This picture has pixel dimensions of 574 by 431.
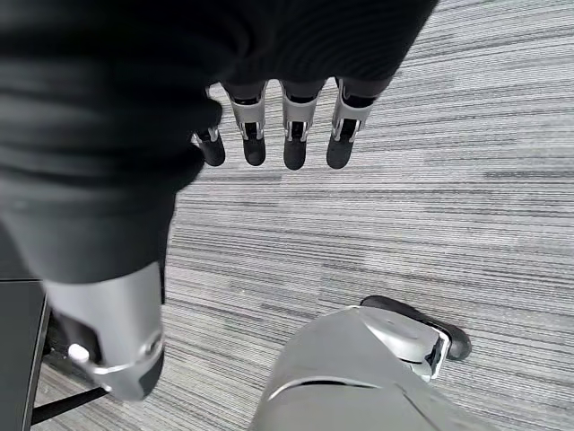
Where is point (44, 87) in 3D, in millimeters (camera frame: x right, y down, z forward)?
(-38, -23, 46)

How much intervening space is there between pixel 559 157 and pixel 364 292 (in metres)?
0.40

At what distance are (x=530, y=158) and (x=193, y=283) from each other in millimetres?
759

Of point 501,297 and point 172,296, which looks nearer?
point 501,297

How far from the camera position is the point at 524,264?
0.48 meters

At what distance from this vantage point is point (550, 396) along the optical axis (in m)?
0.44

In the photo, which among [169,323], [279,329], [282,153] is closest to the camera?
[279,329]

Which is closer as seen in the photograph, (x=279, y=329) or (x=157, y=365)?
(x=157, y=365)

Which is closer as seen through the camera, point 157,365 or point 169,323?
point 157,365

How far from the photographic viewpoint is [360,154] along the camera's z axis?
2.023 feet

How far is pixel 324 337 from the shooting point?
0.17 metres

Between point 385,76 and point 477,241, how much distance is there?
0.53m

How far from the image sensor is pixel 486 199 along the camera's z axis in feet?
1.68

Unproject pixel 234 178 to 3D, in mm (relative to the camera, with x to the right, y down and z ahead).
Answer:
(-105, -133, 748)

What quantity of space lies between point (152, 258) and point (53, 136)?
0.112 ft

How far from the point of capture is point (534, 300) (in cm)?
46.4

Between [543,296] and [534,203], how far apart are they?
0.16m

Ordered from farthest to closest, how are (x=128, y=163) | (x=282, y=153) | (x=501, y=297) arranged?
(x=282, y=153)
(x=501, y=297)
(x=128, y=163)

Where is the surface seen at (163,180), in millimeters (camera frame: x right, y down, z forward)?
(-25, -11, 64)

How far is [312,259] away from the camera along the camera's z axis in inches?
24.58

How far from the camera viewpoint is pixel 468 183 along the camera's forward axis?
0.53m

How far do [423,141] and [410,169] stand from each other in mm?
60

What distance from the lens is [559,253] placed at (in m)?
0.46
